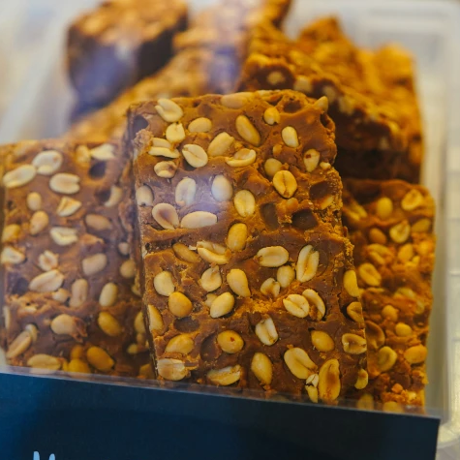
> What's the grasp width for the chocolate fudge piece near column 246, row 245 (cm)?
approx. 7.7 cm
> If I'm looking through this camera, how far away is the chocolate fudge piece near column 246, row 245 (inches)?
approx. 17.8 in
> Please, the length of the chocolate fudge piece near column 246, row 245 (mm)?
approx. 115 mm
